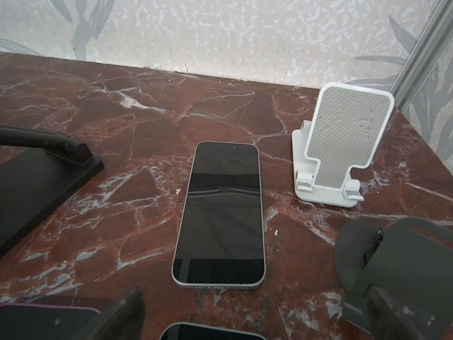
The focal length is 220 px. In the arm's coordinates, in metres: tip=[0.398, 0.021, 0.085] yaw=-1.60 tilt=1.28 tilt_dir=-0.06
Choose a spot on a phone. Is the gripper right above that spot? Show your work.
Phone: at (219, 252)
Going straight down, the gripper lands at: (237, 337)
Gap right in the image ≈ -0.017 m
Gap up in the image ≈ 0.053 m
Image right, in the arm's axes = (cos(yaw), sin(yaw)) = (cos(-1.60), sin(-1.60)) = (-0.029, -1.000)
Image up, in the arm's axes = (-sin(yaw), cos(yaw)) = (1.000, -0.029)
Move = gap right × image right + gap up × image up = -0.017 × (-0.029, -1.000) + 0.053 × (1.000, -0.029) = (0.053, 0.015) m
Target = tip + move = (0.398, 0.021) + (0.053, 0.015) = (0.451, 0.036) m
Length of the move = √(0.053² + 0.015²) = 0.055 m
Lined up (within 0.02 m)? 0.055 ≥ 0.02, so no
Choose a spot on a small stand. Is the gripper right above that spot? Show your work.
Small stand: at (334, 142)
Going straight down, the gripper lands at: (237, 337)
Gap right in the image ≈ 0.083 m
Gap up in the image ≈ 0.135 m
Image right, in the arm's axes = (cos(yaw), sin(yaw)) = (cos(-1.60), sin(-1.60)) = (-0.029, -1.000)
Image up, in the arm's axes = (-sin(yaw), cos(yaw)) = (1.000, -0.029)
Move = gap right × image right + gap up × image up = 0.083 × (-0.029, -1.000) + 0.135 × (1.000, -0.029) = (0.133, -0.087) m
Target = tip + move = (0.398, 0.021) + (0.133, -0.087) = (0.531, -0.066) m
Length of the move = √(0.133² + (-0.087)²) = 0.159 m
Lined up (within 0.02 m)? 0.159 ≥ 0.02, so no
